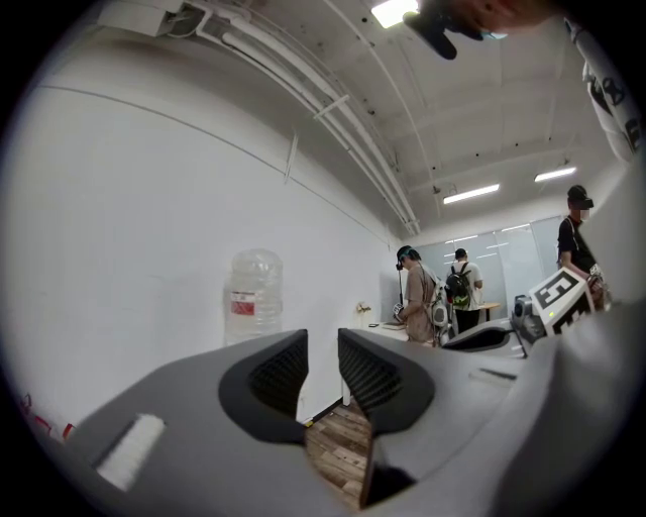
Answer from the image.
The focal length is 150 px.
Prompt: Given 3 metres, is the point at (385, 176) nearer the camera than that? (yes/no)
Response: Yes.

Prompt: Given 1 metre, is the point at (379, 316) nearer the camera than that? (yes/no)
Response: No.

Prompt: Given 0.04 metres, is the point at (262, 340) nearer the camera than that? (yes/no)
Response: No.

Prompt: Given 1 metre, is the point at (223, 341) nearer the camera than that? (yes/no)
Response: Yes.

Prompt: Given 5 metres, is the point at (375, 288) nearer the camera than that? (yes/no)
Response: Yes.

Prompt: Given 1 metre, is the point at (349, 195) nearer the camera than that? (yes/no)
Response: No.

